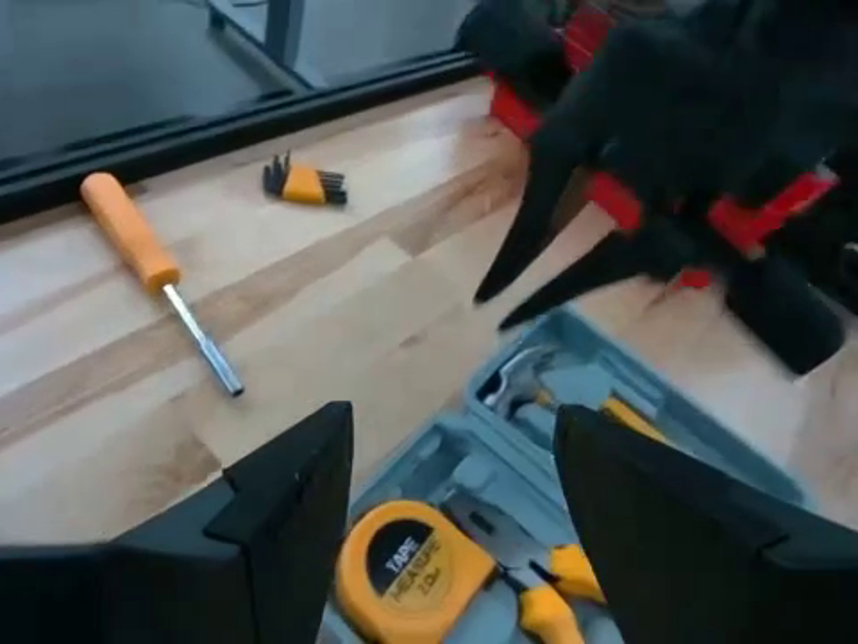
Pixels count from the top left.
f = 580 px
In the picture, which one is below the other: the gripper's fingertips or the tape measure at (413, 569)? In the picture, the tape measure at (413, 569) is below the gripper's fingertips.
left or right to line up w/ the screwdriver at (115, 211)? Easy: left.
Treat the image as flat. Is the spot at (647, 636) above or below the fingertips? In the image, the spot at (647, 636) is below the fingertips.
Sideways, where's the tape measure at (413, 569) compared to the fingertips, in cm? From here, 1.0 cm left.
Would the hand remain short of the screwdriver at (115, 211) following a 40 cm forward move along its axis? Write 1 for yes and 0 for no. 0
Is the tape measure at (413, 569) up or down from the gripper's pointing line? The gripper should go down.
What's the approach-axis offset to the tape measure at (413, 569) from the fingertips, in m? Roughly 0.102 m ahead of the tips.
